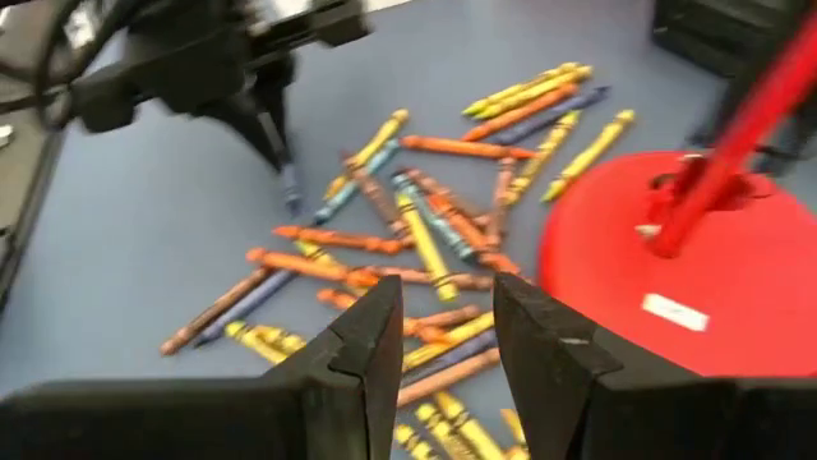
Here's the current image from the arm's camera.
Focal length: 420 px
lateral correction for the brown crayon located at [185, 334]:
left
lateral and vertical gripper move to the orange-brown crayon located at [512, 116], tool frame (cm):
right 6.4, up 2.7
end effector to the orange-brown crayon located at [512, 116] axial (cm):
21.7
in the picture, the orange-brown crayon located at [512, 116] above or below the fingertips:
above
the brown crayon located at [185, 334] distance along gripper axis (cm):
12.9
